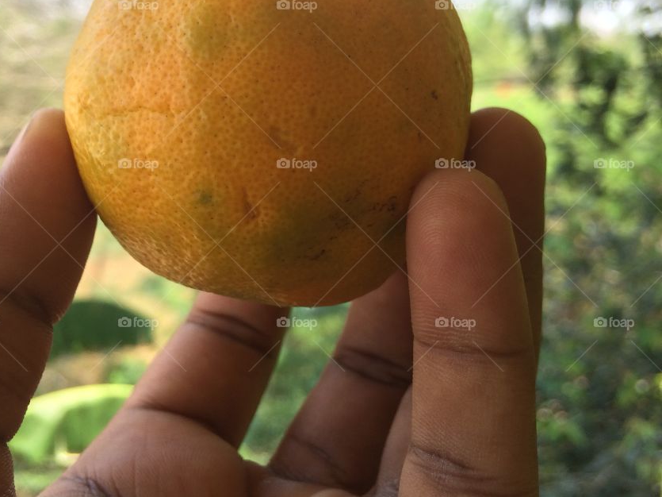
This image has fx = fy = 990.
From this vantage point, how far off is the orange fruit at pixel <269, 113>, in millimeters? 164
